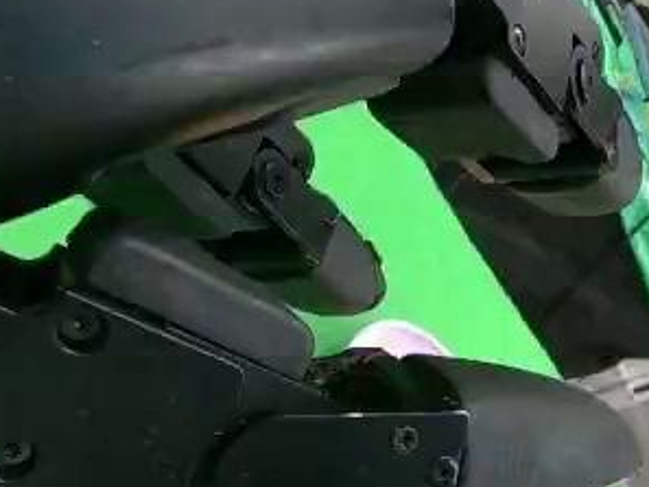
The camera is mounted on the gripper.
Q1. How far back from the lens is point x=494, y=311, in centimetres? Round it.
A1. 60 centimetres.

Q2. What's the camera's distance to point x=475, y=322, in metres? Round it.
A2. 0.55 metres.

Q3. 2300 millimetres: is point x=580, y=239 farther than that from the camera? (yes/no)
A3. No.

